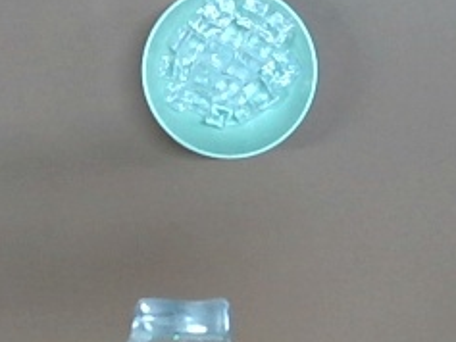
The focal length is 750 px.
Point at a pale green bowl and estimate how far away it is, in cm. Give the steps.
Pixel: (247, 141)
Edge pixels: (143, 71), (316, 71)
Size in pixels = 316 - 143 = 173 px
Real size ≈ 13.6 cm
Distance = focal length · real size / size in pixels = 750 · 13.6 / 173 = 59.0 cm
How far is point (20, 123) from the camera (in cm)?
63.3
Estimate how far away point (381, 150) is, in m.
0.635
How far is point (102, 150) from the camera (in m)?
0.636
